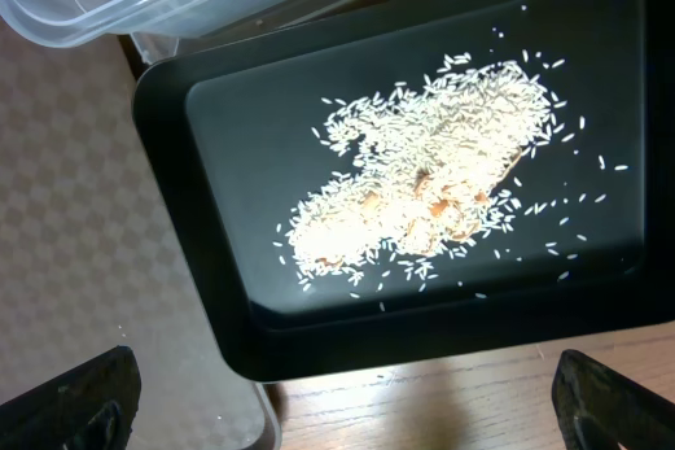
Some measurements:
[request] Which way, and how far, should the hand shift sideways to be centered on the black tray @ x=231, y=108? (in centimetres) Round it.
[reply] left by 6
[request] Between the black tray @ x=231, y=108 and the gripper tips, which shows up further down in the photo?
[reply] the gripper tips
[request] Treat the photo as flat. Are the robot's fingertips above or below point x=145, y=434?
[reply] above
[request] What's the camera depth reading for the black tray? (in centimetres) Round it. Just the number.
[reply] 24
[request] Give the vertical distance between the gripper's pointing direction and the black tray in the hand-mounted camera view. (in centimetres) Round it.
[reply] up by 4
